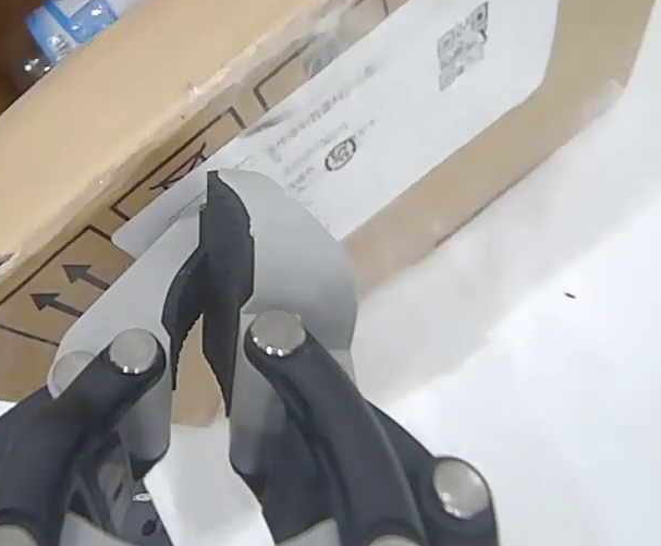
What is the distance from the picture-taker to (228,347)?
0.328 ft

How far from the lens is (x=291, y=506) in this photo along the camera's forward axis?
0.281ft

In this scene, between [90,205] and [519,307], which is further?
[519,307]

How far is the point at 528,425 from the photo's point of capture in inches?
8.39

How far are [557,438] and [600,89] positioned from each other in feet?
0.45

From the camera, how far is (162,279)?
3.92 inches

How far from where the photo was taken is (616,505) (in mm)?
200

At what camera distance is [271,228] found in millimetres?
100

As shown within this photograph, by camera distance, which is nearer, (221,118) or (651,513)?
(221,118)

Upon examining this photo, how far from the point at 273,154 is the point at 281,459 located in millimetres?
80

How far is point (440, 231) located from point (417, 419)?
0.08m

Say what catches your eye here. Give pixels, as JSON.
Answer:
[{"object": "white label", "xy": [482, 17]}]

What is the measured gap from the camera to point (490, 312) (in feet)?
0.74

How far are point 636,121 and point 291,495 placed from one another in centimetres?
22.1

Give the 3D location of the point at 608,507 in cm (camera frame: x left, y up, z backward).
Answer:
(-9.2, -7.8, -20.1)

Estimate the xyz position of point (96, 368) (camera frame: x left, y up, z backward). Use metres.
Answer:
(0.037, -0.016, -0.080)

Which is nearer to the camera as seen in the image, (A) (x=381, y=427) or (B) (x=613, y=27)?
(A) (x=381, y=427)

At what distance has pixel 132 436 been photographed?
0.267ft
